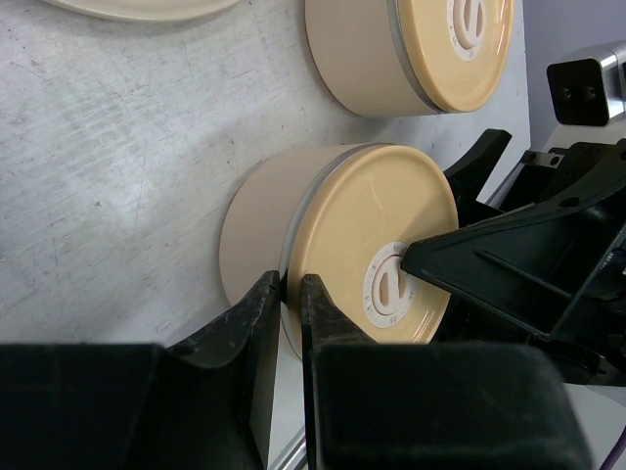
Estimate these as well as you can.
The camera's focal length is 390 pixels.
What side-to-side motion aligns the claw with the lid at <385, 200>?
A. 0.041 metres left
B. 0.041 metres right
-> B
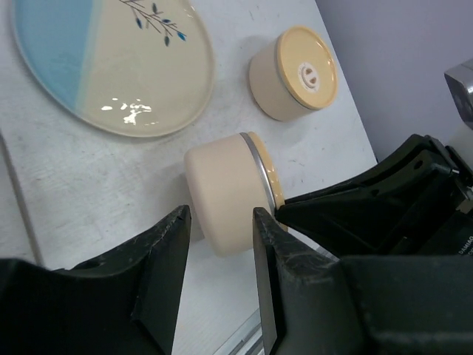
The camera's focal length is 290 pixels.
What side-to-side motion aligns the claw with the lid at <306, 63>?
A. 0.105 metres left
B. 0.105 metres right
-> B
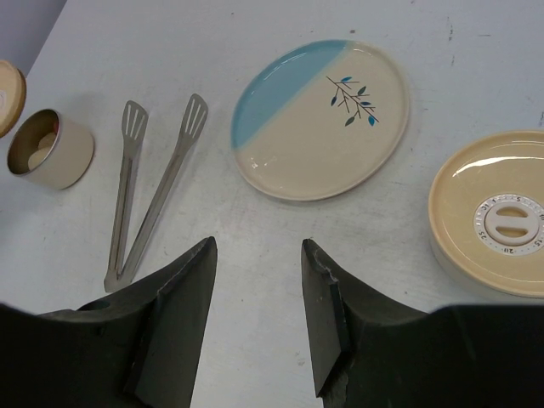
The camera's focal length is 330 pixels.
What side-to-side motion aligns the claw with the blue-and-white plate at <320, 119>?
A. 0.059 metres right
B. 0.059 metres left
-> A
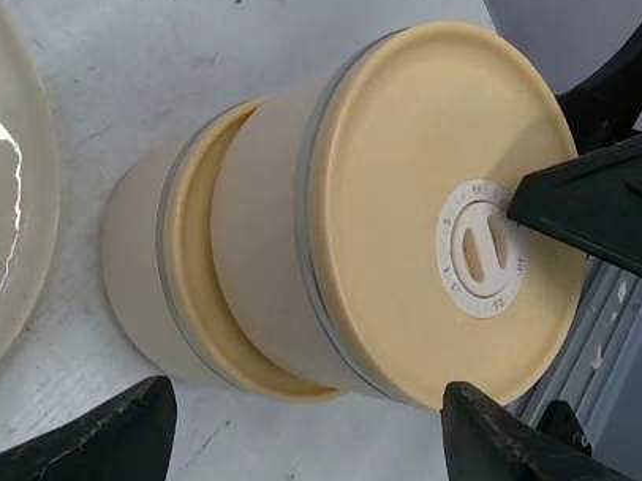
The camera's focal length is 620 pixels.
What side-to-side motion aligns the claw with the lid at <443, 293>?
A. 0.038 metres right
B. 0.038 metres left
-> A
